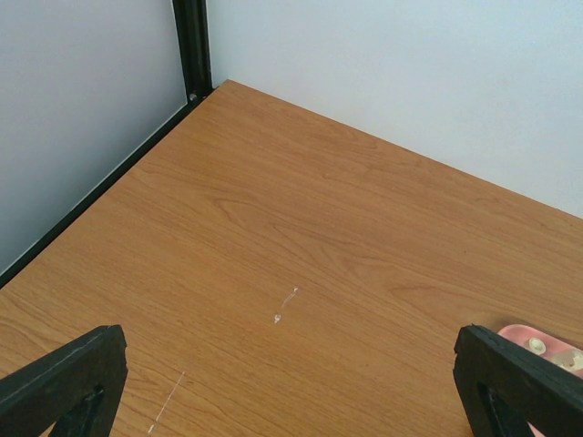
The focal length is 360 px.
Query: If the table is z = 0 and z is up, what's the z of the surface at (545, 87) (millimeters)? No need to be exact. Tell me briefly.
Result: It's 130 mm up.
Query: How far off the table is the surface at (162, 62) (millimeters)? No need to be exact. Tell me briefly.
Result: Its height is 33 mm.
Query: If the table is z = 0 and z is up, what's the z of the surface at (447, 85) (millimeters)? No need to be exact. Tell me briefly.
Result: Its height is 98 mm.
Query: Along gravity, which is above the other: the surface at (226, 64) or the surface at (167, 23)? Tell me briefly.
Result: It's the surface at (167, 23).
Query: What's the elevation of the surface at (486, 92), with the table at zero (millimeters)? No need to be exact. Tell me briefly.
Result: Its height is 106 mm.
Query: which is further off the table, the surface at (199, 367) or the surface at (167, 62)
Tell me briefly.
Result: The surface at (167, 62) is higher.
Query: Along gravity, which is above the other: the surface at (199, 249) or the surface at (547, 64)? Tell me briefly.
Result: The surface at (547, 64) is higher.
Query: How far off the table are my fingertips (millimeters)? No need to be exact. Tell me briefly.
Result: The drop is 212 mm.
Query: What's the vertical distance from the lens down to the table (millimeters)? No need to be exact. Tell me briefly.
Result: The camera is at 309 mm.
